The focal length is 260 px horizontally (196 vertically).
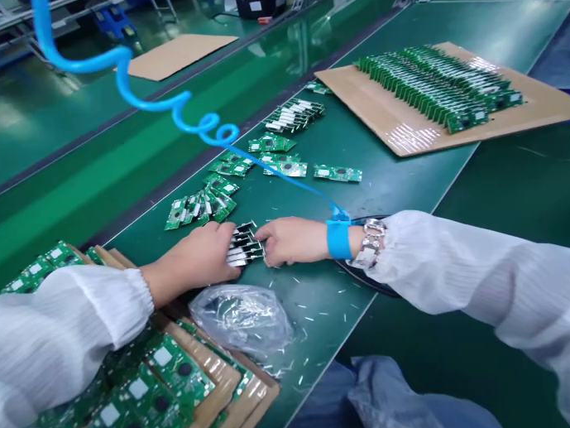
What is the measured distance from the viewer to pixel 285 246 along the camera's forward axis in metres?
0.28

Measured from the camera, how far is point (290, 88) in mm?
570

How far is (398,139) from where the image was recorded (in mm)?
442

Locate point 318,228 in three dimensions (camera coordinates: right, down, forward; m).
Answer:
(0.031, 0.018, 0.279)

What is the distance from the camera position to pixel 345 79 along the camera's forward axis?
548mm

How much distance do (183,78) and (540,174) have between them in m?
2.01

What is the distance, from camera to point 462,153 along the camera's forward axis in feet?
1.48

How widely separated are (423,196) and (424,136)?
0.14 meters

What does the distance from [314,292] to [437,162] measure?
1.048 feet

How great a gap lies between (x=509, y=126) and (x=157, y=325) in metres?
0.63

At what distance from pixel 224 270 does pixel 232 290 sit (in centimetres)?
2.8

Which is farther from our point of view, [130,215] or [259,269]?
[130,215]

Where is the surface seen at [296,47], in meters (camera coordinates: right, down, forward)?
(0.047, -0.888, 0.982)

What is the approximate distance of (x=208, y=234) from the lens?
0.31m

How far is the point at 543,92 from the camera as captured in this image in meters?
0.49

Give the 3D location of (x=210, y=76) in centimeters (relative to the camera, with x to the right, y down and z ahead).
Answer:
(-20.6, -51.0, 65.3)

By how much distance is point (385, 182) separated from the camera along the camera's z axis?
1.393 feet

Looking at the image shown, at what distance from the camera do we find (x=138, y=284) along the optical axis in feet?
0.71

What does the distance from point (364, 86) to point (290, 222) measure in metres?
0.45
